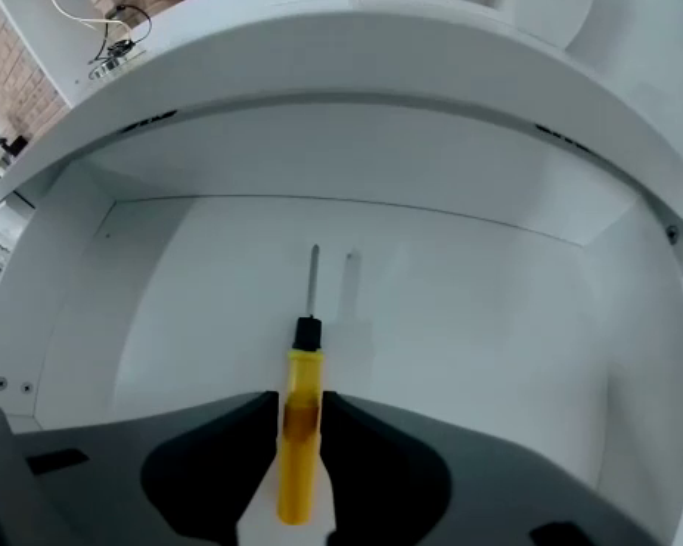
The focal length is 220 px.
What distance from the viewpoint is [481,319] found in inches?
5.95

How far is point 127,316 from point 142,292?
26mm

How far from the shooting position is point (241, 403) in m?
0.078

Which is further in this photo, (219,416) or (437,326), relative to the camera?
(437,326)

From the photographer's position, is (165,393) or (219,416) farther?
(165,393)

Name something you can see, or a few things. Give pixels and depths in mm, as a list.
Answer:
- open white drawer [497, 326]: 149 mm
- screwdriver [298, 427]: 91 mm

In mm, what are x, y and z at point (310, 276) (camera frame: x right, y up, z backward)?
(-22, -3, -160)

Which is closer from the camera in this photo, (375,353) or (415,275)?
(375,353)

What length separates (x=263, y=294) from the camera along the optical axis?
15.3 cm

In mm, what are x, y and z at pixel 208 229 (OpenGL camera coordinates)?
(-118, 41, -177)

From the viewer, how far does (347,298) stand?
15.5 centimetres

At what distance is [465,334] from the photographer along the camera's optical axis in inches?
5.76

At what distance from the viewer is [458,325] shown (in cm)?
14.9

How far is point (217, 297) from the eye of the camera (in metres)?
0.151

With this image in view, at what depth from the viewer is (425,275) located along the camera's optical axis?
0.165 metres

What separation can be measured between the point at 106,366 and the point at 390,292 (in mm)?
245

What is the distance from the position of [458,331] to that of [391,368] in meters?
0.054

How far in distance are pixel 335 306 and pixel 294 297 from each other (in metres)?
0.030
